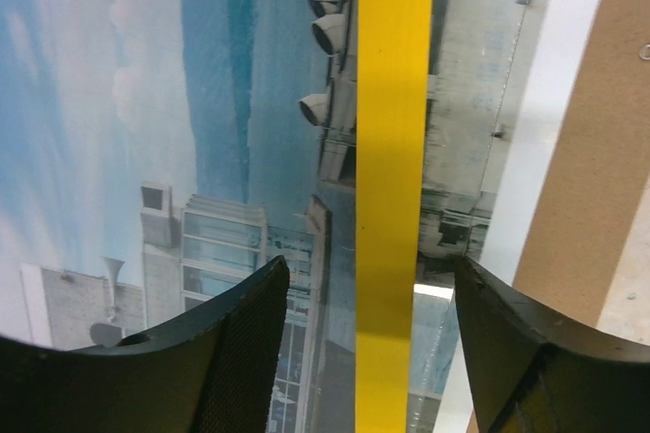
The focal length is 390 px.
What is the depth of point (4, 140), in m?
0.166
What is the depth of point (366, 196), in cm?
11.7
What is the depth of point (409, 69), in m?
0.105
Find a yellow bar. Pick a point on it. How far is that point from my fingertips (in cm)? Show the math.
Where the fingertips would meet: pixel (372, 267), depth ≈ 14.9 cm
Yellow bar: pixel (393, 22), depth ≈ 10.1 cm
Forward = object depth - fingertip depth = 10.1 - 14.9 = -4.8 cm
Right of the fingertips ≈ 0.5 cm
Down from the fingertips ≈ -7.0 cm
Distance = √(forward² + right² + down²) = √((-4.8)² + 0.5² + (-7.0)²) = 8.5 cm
